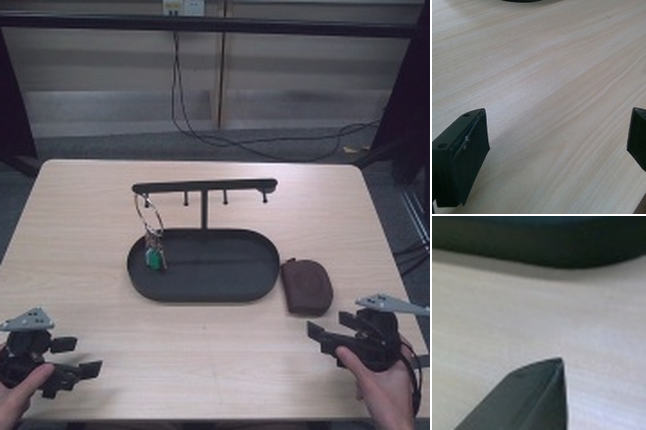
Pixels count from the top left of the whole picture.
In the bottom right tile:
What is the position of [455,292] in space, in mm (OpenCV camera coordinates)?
(-39, -15, 261)

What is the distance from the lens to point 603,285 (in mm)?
220

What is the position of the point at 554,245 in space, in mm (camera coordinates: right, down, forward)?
(8, -34, 224)

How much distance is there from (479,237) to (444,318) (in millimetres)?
43

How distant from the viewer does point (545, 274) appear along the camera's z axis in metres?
0.240

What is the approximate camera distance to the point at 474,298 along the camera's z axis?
0.826 ft

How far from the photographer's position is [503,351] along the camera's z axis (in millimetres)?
223

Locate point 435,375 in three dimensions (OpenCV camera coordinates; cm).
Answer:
(-4.3, 2.4, 23.2)

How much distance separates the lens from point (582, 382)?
194 millimetres

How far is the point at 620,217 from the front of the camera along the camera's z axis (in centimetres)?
20.2

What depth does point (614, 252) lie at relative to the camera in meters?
0.218

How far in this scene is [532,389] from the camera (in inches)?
3.54

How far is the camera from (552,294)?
0.757 feet
